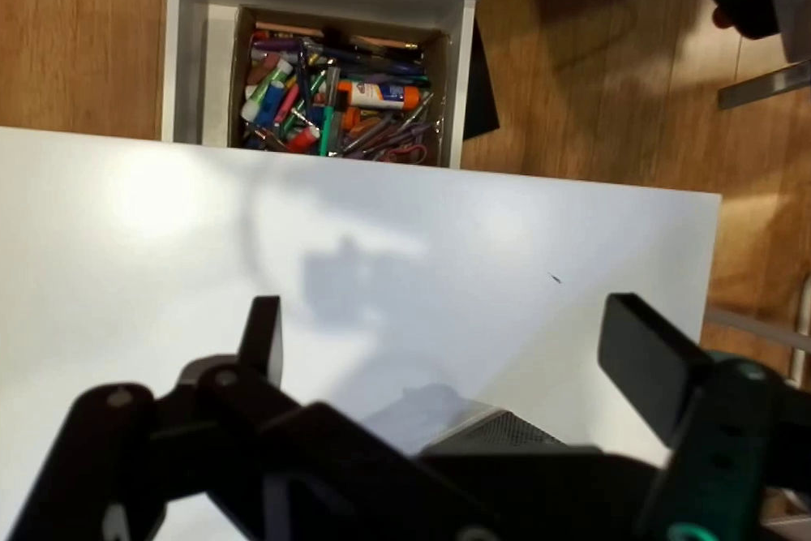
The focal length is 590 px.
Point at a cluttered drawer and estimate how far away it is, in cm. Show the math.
Position in the image: (315, 63)
Edges: (165, 45), (467, 73)
Apparent size = √((467 − 165)² + (73 − 45)²) = 303 px
Physical size ≈ 31.9 cm
Distance from the camera = focal length × physical size ÷ apparent size = 590 × 31.9 ÷ 303 = 62.1 cm
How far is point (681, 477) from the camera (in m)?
0.080
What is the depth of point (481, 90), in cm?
99.0
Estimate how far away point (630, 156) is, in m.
1.169
